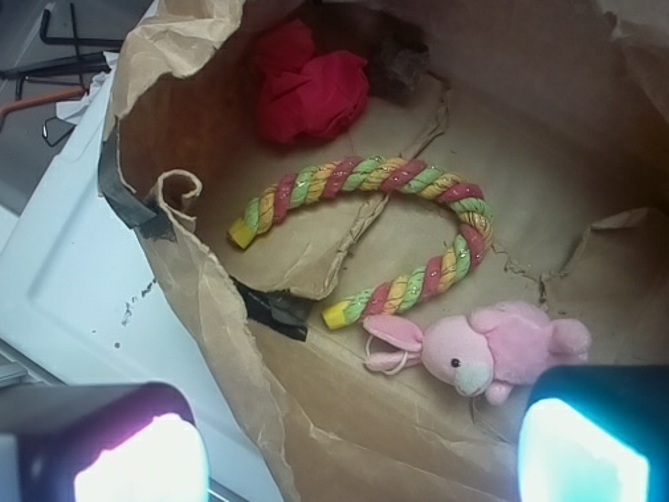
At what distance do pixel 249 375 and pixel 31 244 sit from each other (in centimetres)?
21.1

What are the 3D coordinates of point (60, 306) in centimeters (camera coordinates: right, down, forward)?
(-15.7, 3.2, 24.6)

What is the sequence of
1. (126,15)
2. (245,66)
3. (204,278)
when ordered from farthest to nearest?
(126,15)
(245,66)
(204,278)

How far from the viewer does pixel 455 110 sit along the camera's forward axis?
0.827ft

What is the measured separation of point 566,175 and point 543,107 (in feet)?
0.13

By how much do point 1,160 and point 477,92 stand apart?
1.166 ft

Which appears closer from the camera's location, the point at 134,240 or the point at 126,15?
the point at 134,240

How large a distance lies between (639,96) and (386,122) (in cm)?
12.9

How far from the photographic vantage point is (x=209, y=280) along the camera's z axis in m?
0.11

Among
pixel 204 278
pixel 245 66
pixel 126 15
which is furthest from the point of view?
pixel 126 15

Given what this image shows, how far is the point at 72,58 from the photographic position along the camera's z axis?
33.8 centimetres

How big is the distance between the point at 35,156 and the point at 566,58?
37.3 cm

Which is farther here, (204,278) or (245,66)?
(245,66)

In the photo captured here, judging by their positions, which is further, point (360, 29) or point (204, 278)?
point (360, 29)

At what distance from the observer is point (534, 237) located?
9.71 inches

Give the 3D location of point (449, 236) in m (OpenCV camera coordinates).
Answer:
(0.065, -0.008, 0.246)

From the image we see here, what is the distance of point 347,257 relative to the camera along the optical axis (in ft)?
0.80

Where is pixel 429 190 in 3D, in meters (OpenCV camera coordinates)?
(0.050, -0.032, 0.231)

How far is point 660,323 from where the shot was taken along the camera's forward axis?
0.23m

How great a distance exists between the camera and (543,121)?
0.806 ft

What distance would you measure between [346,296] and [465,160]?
10.3 cm

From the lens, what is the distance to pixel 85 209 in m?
0.25

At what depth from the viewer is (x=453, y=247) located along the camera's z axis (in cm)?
23.6
